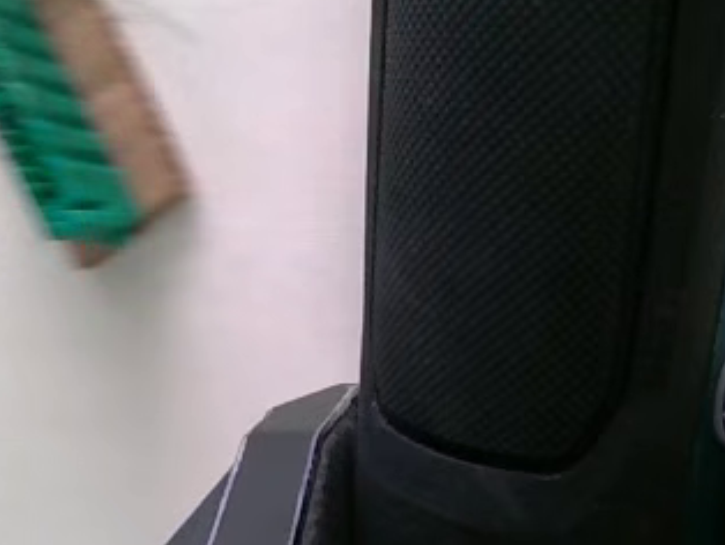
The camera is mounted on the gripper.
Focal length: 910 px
How far away does the spot at pixel (541,363) sit from the point where this was shot? Use inches. 3 inches
Length of the straight line joining the spot at pixel (541,363) and the spot at pixel (712,86)? Use inches. 1 inch
distance camera the spot at pixel (213,543)
Use inches. 3 inches
What depth would a depth sensor at the camera report for the spot at pixel (458,137)? Use inches. 3 inches
